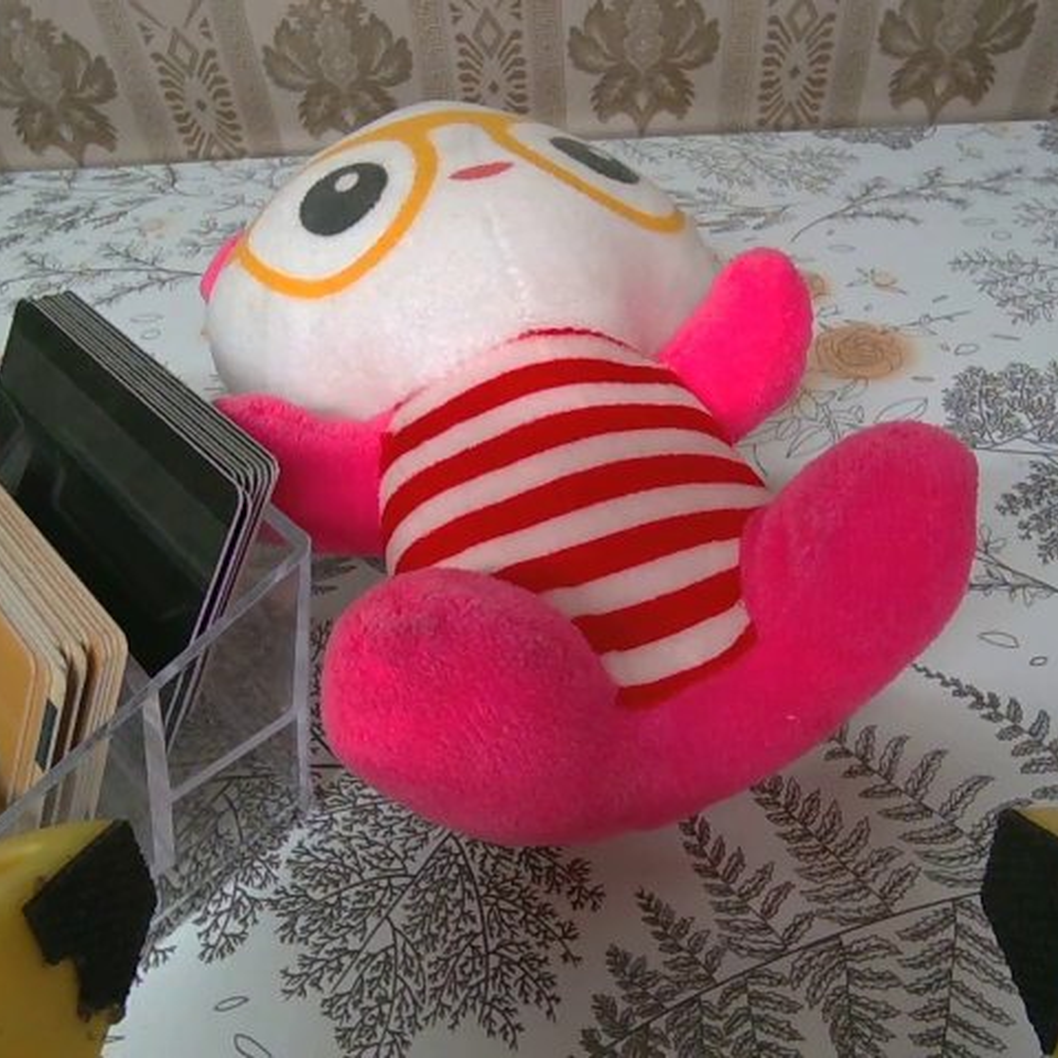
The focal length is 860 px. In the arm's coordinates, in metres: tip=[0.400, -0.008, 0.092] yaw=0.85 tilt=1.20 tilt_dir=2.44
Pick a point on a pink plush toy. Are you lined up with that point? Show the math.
Pink plush toy: pixel (576, 508)
Where the gripper would land if lowered straight down: (592, 1038)
Gap right in the image ≈ 0.002 m
Gap up in the image ≈ 0.067 m
Image right, in the arm's axes = (cos(yaw), sin(yaw)) = (cos(0.85), sin(0.85)) = (0.660, 0.751)
Image up, in the arm's axes = (-sin(yaw), cos(yaw)) = (-0.751, 0.660)
Move = gap right × image right + gap up × image up = 0.002 × (0.660, 0.751) + 0.067 × (-0.751, 0.660) = (-0.049, 0.046) m
Goal = tip + move = (0.400, -0.008) + (-0.049, 0.046) = (0.351, 0.038) m
Length of the move = √((-0.049)² + 0.046²) = 0.067 m
Lined up (within 0.02 m)? 0.067 ≥ 0.02, so no
